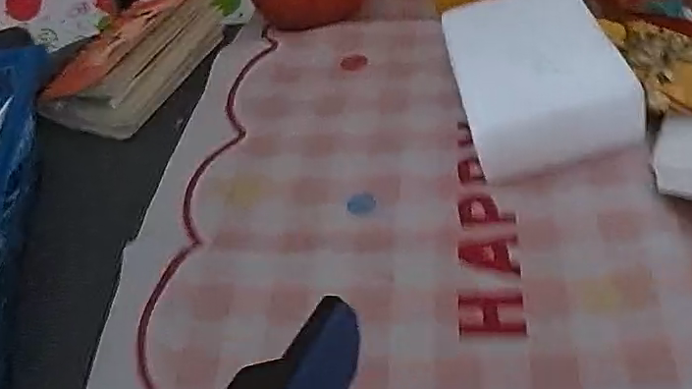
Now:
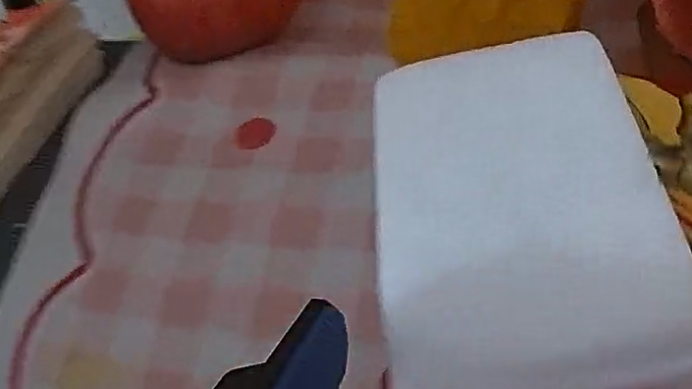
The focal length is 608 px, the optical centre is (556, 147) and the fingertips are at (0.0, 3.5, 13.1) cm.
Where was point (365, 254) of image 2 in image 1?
[441, 109]
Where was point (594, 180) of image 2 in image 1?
[574, 44]
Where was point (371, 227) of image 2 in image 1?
[446, 91]
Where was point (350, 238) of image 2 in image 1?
[428, 104]
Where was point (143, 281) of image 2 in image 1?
[288, 138]
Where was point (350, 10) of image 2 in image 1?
[401, 0]
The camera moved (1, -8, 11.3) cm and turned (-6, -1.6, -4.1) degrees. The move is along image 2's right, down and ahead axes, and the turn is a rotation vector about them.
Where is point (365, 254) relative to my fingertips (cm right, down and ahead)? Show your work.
Match in image 1: (441, 109)
Lens distortion: small
Corrected for the turn = (441, 109) rotated by (6, 1.6, 4.1) degrees = (462, 37)
Disparity in y = 37 − 254 = -217 px
Pixels from centre = 37 − 147 = -110 px
Depth = (focal length × move down − pixels from centre × move ahead) ÷ disparity = (608 × (-8) − (-110) × 11.3) ÷ (-217) = (-4864 − (-1243)) ÷ (-217) = -3621 ÷ (-217) = 16.7 cm
Right of the camera ≈ -5.5 cm
Down from the camera ≈ 3.1 cm
From the fingertips = (right, down, depth) − fingertips = (-5.5, 3.1, 16.7) − (0.0, 3.5, 13.1) = (-5.5, -0.4, 3.6) cm
Would closing now pinch that exact spot? no
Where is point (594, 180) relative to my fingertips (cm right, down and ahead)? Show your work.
Match in image 1: (574, 44)
Lens distortion: small
Corrected for the turn = (574, 44) rotated by (6, 1.6, 4.1) degrees = (601, -21)
Disparity in y = -21 − 180 = -201 px
Pixels from centre = -21 − 147 = -168 px
Depth = (focal length × move down − pixels from centre × move ahead) ÷ disparity = (608 × (-8) − (-168) × 11.3) ÷ (-201) = (-4864 − (-1898.4)) ÷ (-201) = -2965.6 ÷ (-201) = 14.8 cm
Right of the camera = (x − centre x) × depth ÷ focal length = (594 − 556) × 14.8 ÷ 608 = 0.9 cm
Down from the camera = (y − centre y) × depth ÷ focal length = (180 − 147) × 14.8 ÷ 608 = 0.8 cm
From the fingertips = (right, down, depth) − fingertips = (0.9, 0.8, 14.8) − (0.0, 3.5, 13.1) = (0.9, -2.7, 1.7) cm
Would closing now pinch that exact spot? no
